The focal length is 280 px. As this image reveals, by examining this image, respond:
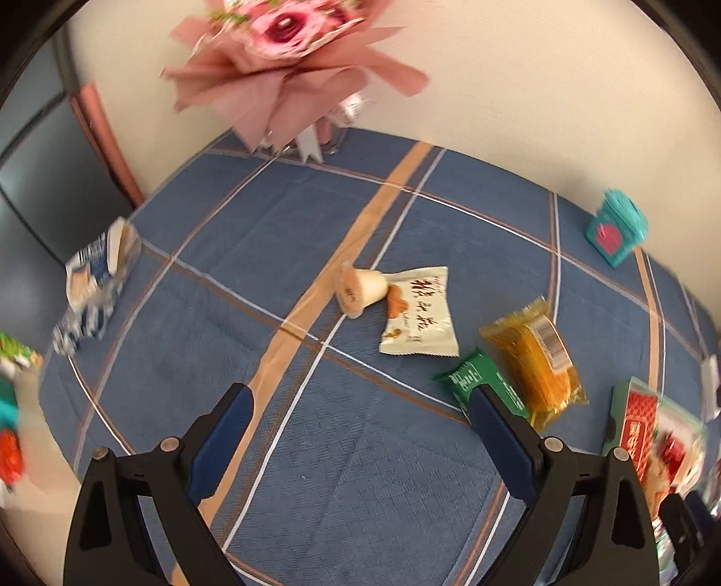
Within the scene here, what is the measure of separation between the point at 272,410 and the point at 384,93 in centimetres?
47.3

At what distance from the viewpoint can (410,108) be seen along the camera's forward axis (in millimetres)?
358

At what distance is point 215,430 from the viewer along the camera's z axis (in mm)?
73

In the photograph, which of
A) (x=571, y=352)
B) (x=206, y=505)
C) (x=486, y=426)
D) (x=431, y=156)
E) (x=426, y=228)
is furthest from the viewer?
(x=431, y=156)

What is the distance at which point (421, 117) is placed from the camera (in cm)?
36.4

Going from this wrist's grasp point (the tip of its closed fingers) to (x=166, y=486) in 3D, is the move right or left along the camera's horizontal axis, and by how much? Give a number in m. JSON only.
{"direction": "left", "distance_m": 0.049}

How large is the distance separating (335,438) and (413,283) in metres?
0.148

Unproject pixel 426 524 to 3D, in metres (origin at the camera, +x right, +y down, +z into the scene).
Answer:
(0.053, 0.168, 0.164)

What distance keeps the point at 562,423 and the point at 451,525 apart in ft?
0.449

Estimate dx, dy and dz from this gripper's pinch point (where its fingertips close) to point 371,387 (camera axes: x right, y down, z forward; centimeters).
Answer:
(1.0, 2.8, 8.9)

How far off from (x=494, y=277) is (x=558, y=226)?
168 mm

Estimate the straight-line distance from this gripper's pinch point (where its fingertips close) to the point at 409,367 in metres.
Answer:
0.106

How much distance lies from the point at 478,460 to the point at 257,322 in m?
0.230

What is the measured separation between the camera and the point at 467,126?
0.342 meters

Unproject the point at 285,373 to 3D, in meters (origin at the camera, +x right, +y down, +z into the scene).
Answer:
(-0.062, 0.054, 0.225)

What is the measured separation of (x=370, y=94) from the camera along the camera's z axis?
0.361 meters

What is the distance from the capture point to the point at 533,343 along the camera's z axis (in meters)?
0.192

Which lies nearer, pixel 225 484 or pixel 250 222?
pixel 225 484

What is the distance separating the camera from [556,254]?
0.279 meters

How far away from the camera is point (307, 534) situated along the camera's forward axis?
0.162 m

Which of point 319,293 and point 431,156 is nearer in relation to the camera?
point 319,293

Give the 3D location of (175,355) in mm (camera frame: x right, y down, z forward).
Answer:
(-185, 46, 232)

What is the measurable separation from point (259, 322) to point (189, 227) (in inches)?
7.85

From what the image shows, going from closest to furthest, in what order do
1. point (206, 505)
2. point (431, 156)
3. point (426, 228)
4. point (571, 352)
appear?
point (206, 505), point (571, 352), point (426, 228), point (431, 156)

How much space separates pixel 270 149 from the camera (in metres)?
0.398

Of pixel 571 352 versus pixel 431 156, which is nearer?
pixel 571 352

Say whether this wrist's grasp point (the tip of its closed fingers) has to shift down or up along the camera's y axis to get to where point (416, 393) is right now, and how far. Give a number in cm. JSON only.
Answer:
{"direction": "down", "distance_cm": 3.4}
